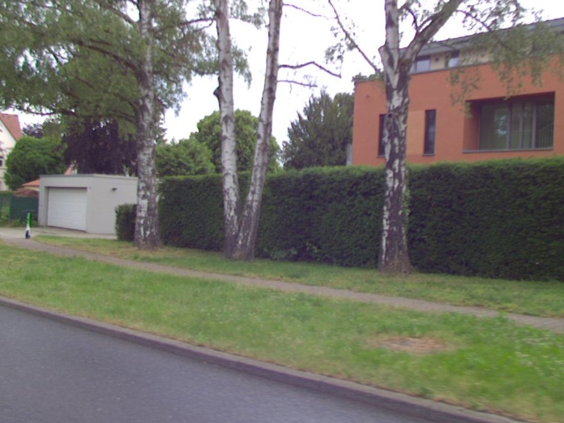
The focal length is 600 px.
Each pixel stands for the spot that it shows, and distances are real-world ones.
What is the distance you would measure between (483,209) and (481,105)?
17.2 m

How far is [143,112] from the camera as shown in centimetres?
1977

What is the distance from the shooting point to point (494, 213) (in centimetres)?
1320

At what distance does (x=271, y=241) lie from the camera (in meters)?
18.6

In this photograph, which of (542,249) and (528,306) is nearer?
(528,306)

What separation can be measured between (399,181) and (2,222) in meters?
31.3

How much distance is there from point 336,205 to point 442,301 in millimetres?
7177

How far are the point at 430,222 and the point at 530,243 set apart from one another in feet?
7.86

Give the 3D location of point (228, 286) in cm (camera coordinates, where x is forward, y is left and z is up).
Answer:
(1032, 92, -125)

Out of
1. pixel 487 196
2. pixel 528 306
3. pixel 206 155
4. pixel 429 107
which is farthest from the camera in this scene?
pixel 206 155

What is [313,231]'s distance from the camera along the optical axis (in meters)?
17.3

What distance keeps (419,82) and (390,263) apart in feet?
55.6

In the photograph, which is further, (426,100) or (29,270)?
(426,100)

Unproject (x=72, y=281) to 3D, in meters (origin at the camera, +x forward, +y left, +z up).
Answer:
(11.43, 3.99, -1.29)

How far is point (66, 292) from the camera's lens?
9985 mm

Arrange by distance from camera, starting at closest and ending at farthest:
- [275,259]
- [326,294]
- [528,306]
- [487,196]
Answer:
1. [528,306]
2. [326,294]
3. [487,196]
4. [275,259]

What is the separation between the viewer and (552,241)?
12475mm

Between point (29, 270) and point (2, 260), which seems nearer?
point (29, 270)

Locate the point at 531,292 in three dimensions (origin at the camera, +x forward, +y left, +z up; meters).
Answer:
(10.66, -4.43, -1.39)

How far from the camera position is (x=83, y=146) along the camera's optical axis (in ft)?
200

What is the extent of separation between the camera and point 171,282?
10.7 meters

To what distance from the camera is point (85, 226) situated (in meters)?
32.9

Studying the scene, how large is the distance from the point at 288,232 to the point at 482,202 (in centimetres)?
647
